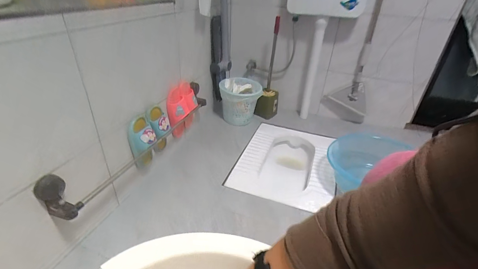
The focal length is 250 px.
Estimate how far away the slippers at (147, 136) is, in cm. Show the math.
Opposite edges: (149, 107), (149, 163)
True span ≈ 20.8 cm
Apparent span = 163 - 107 = 56 px
Depth = focal length × true span / apparent span = 250 × 20.8 / 56 = 92.9 cm
